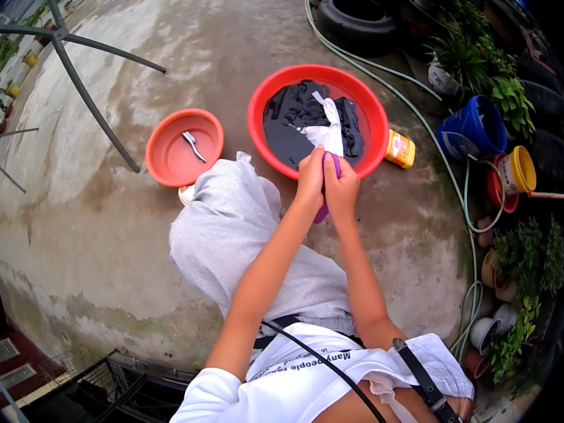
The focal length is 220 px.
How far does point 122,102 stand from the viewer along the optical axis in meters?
0.988

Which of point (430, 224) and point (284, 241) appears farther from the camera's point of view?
point (430, 224)

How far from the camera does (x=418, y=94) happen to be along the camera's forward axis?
0.960 metres

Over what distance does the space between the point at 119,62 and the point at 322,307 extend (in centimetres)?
207.7

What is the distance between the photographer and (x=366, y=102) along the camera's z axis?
2.716 feet

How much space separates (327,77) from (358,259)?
33.97 inches

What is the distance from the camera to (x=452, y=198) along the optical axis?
92.5 centimetres

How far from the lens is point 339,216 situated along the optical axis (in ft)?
1.139

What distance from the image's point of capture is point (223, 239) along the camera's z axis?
35.3 centimetres

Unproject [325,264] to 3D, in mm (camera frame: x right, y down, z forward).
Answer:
(99, 118, 472)

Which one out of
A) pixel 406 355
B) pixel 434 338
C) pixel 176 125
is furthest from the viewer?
pixel 176 125

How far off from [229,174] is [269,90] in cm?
57.8

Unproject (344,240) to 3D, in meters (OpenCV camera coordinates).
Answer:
(0.107, 0.048, 0.355)

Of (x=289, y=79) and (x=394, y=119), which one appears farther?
(x=394, y=119)

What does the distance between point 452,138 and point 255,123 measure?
1.040 meters

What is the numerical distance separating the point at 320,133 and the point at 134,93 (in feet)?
3.868

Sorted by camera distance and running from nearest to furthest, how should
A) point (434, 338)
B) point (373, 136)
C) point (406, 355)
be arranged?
1. point (406, 355)
2. point (434, 338)
3. point (373, 136)

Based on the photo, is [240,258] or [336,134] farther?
[336,134]

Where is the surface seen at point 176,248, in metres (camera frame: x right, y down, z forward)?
(-0.175, 0.063, 0.331)

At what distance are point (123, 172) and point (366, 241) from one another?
4.229 ft

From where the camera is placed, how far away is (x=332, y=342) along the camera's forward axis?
1.143ft

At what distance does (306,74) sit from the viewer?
2.783 ft

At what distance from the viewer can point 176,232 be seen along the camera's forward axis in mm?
339
